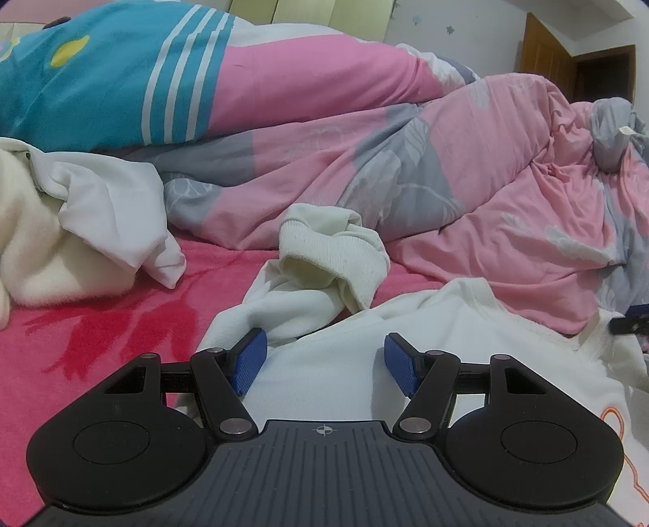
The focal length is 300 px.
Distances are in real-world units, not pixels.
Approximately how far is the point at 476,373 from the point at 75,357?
19.5 cm

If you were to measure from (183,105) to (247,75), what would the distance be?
75 millimetres

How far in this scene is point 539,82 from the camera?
35.4cm

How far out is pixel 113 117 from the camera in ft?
0.766

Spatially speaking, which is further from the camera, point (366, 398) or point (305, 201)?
point (305, 201)

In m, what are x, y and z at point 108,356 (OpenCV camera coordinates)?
(-0.123, 0.052, 0.133)

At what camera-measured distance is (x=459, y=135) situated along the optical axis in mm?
322

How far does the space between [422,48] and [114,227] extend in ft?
7.768

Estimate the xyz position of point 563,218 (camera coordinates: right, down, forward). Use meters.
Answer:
(0.317, -0.061, 0.307)

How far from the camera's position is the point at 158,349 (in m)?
0.151

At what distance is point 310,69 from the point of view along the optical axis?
300 mm

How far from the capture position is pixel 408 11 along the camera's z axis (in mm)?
1610

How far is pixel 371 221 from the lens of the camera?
0.999 feet

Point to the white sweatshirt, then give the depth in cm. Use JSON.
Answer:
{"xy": [345, 349], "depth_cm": 14.2}

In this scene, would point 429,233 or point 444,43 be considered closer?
point 429,233

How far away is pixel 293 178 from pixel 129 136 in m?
0.190

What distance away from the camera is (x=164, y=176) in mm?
291

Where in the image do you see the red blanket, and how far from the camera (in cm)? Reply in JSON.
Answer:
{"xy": [102, 324], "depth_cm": 15.1}

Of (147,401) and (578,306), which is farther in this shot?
(578,306)
